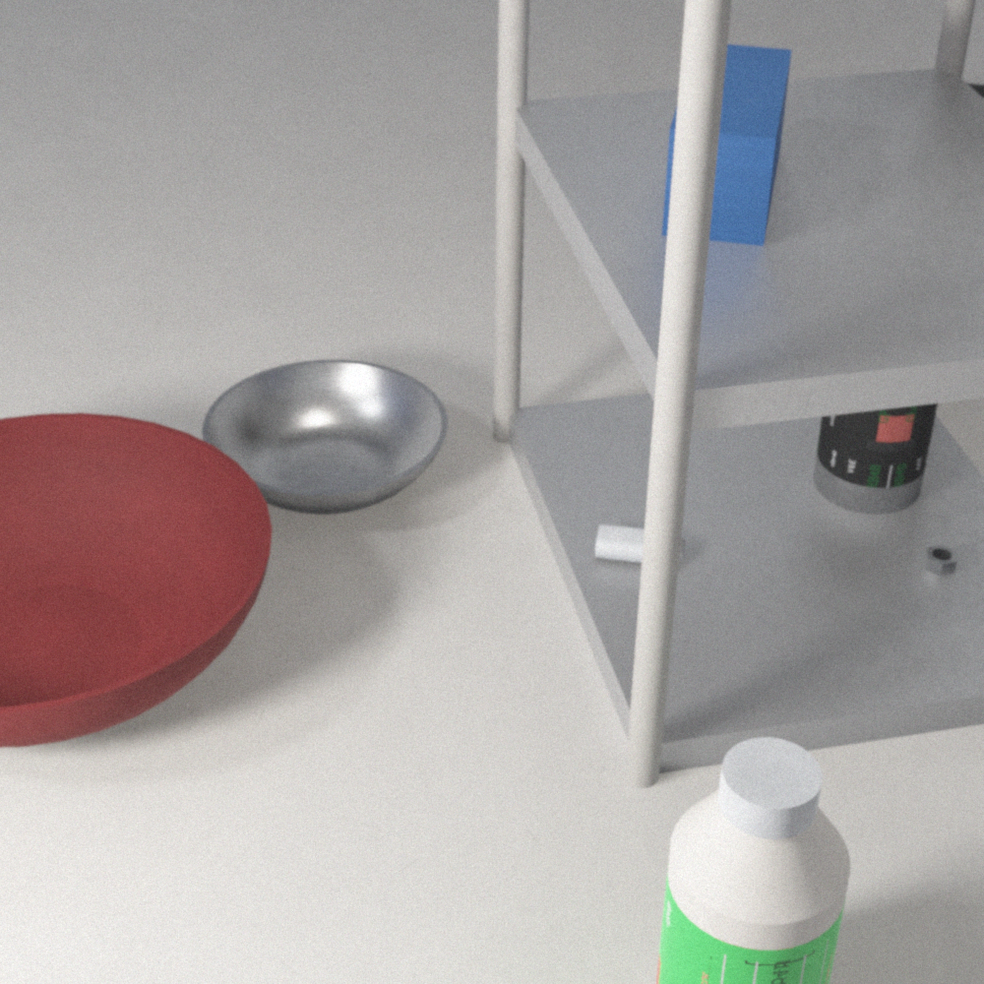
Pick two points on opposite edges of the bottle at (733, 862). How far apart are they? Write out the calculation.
True span ≈ 5.5 cm
Endpoints: (670, 856), (849, 874)
Span in the image = √((849 - 670)² + (874 - 856)²) = 180 px
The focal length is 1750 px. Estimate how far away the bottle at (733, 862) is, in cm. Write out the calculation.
Depth = focal length · true span / span in the image = 1750 · 5.5 / 180 = 53.5 cm
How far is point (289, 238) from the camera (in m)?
1.048
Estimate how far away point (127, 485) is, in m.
0.791
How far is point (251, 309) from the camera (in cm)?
97.9
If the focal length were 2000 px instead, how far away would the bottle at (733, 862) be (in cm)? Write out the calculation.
Depth = focal length · true span / span in the image = 2000 · 5.5 / 180 = 61.1 cm
